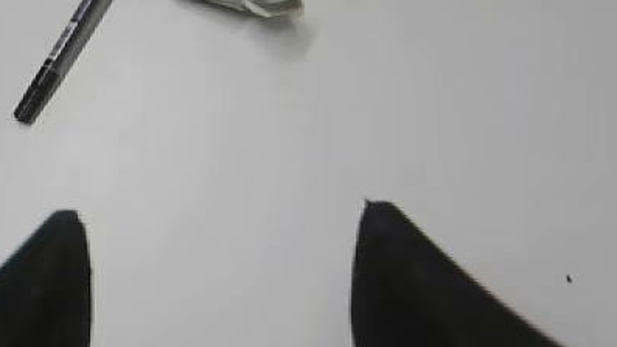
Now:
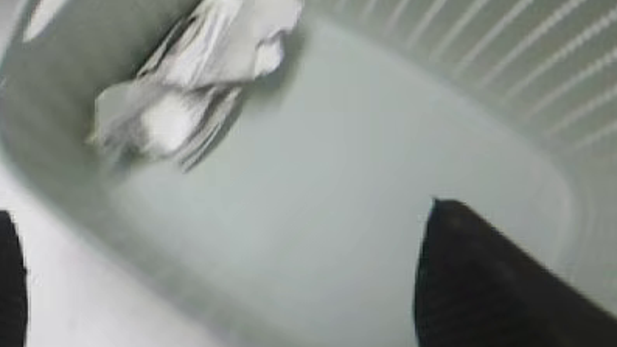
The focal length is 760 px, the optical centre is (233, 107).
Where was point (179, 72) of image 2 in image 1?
out of view
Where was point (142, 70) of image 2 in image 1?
out of view
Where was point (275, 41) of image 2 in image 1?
out of view
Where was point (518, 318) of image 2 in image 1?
on the gripper
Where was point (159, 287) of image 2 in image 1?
out of view
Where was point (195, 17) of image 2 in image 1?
out of view
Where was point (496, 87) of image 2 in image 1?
out of view
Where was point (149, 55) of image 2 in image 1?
out of view
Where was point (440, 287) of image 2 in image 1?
on the gripper
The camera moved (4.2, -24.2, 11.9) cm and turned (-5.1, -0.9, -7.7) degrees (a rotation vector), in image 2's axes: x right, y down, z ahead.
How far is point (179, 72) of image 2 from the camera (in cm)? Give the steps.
In image 1: out of view, so can't triangulate
Depth by eye ≈ 27.2 cm
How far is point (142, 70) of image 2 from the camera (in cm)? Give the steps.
In image 1: out of view, so can't triangulate
Depth by eye ≈ 28.0 cm
